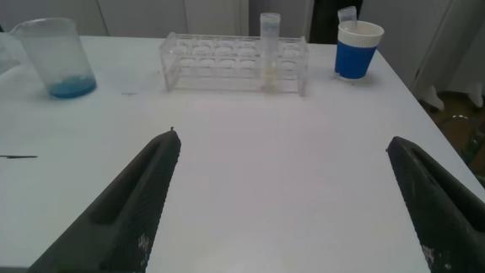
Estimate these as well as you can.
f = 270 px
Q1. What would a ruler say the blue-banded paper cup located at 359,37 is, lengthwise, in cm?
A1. About 10.4cm.

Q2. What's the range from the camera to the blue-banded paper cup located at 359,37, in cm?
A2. About 45.3cm.

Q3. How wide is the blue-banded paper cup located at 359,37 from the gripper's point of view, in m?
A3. About 0.064m.

